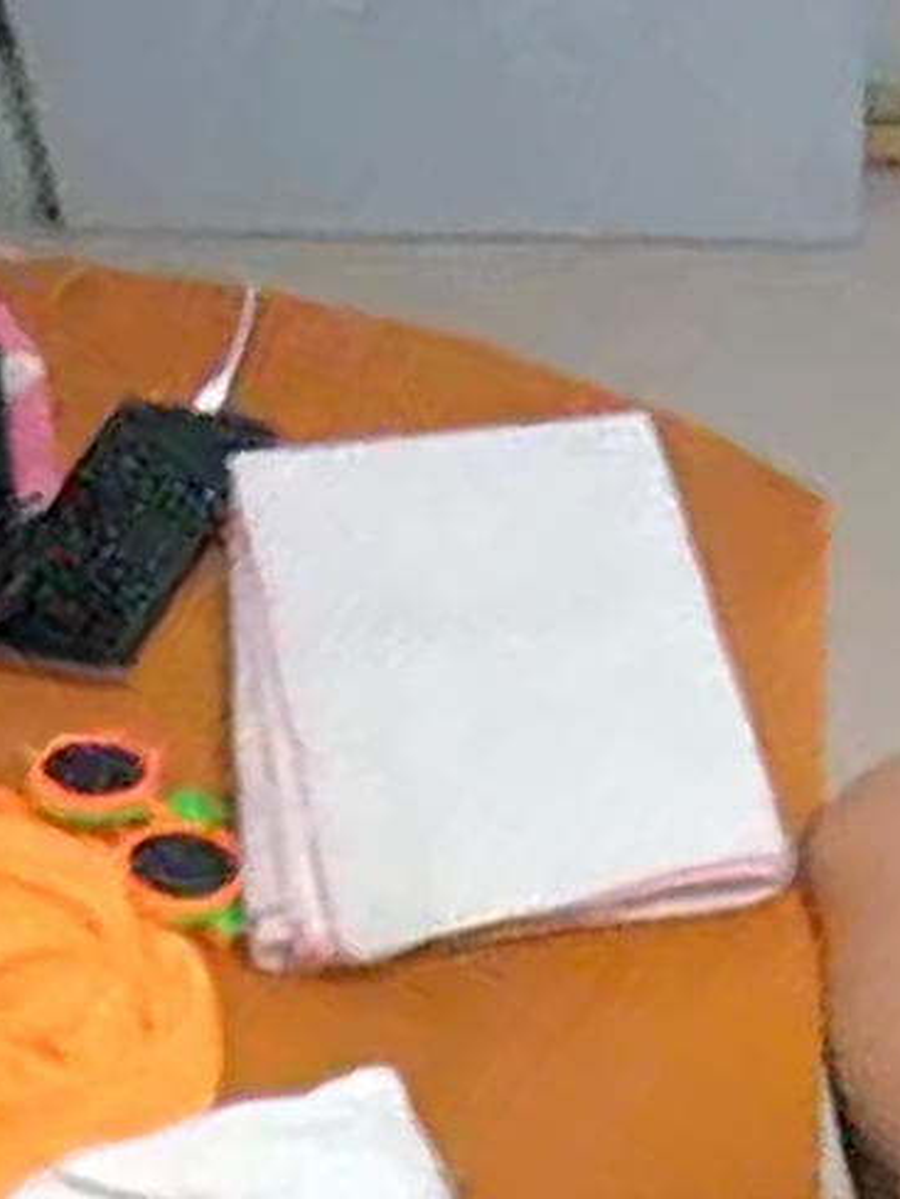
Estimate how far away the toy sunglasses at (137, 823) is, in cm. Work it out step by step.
Edge pixels: (46, 744), (244, 927)
Actual span ≈ 9.3 cm
Span in the image = sqrt((244 - 46)^2 + (927 - 744)^2) = 270 px
Focal length ≈ 1970 px
Distance = focal length * actual span / span in the image = 1970 * 9.3 / 270 = 67.9 cm
